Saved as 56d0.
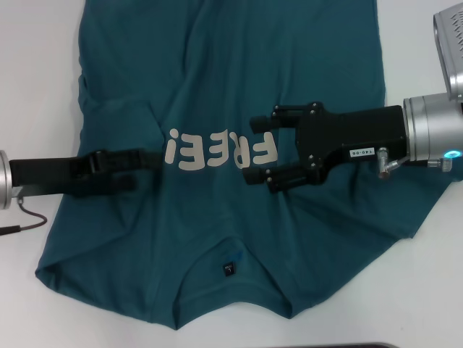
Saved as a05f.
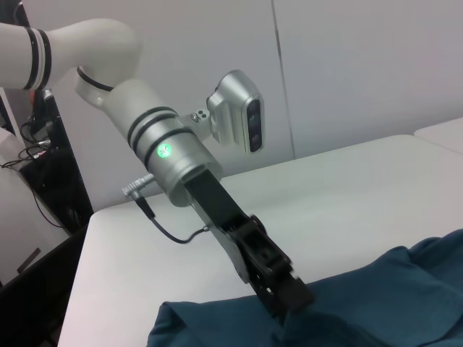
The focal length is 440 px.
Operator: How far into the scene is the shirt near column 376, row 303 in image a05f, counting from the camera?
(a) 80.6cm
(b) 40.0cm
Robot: (b) 40.0cm
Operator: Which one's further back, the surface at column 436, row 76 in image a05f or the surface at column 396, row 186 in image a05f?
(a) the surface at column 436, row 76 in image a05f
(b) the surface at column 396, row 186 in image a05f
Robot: (a) the surface at column 436, row 76 in image a05f
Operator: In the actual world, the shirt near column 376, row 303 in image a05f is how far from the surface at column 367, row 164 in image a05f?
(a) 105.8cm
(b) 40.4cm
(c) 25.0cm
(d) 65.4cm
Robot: (b) 40.4cm
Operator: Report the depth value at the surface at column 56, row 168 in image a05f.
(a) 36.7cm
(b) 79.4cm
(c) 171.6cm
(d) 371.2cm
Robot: (c) 171.6cm
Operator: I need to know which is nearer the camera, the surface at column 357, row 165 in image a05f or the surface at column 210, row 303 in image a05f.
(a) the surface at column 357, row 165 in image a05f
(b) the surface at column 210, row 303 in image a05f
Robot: (b) the surface at column 210, row 303 in image a05f
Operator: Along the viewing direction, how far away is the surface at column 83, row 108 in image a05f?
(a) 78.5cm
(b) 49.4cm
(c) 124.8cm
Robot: (a) 78.5cm
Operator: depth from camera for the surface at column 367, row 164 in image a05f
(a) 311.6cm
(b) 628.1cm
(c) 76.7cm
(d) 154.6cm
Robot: (c) 76.7cm
